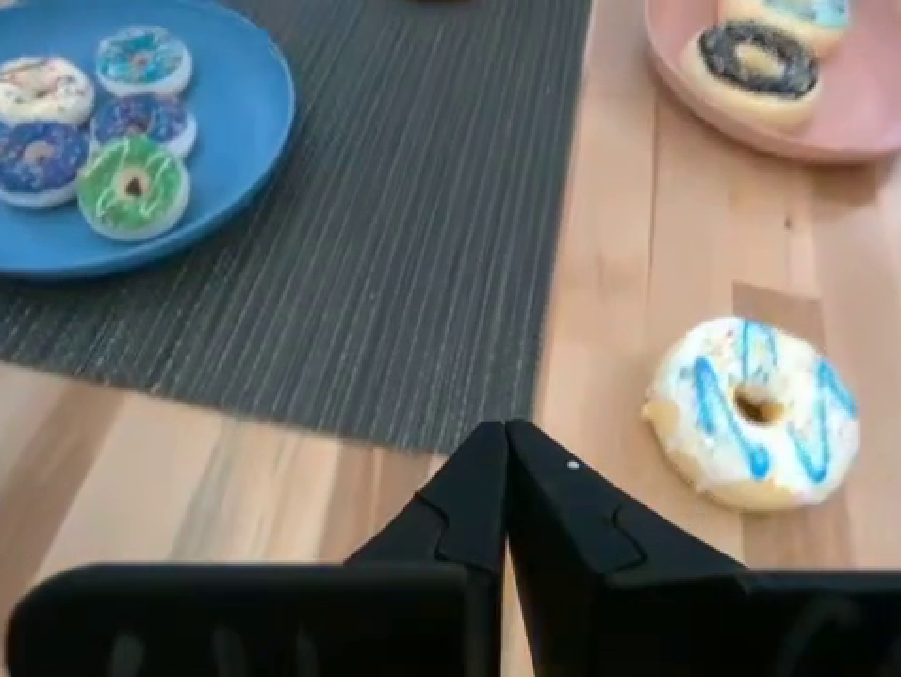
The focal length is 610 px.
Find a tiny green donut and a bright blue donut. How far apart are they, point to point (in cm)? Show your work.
Tiny green donut: at (132, 191), depth ~ 27.1 cm
Bright blue donut: at (44, 172), depth ~ 27.9 cm
Gap across the image ~ 4.7 cm
Depth gap = 27.9 - 27.1 = 0.8 cm
Distance = sqrt(gap across the image**2 + depth gap**2) = sqrt(4.7**2 + 0.8**2) = 4.8 cm
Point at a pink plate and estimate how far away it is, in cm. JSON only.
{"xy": [886, 104], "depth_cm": 37.4}
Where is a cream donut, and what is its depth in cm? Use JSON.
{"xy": [753, 413], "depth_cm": 25.0}
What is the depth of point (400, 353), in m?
0.267
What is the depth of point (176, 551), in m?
0.220
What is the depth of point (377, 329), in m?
0.272
